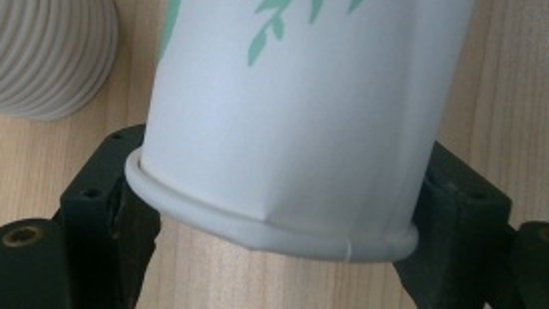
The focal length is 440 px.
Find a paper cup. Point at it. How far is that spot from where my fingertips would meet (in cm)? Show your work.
Where the fingertips would meet: at (275, 193), depth ≈ 11.4 cm
Paper cup: at (319, 13), depth ≈ 6.0 cm
Ahead = object depth - fingertip depth = 6.0 - 11.4 = -5.4 cm
Right of the fingertips ≈ 0.2 cm
Down from the fingertips ≈ -2.9 cm
Distance = sqrt(ahead^2 + right^2 + down^2) = sqrt((-5.4)^2 + 0.2^2 + (-2.9)^2) = 6.1 cm
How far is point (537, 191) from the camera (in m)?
0.138
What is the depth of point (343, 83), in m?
0.062
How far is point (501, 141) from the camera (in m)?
0.142
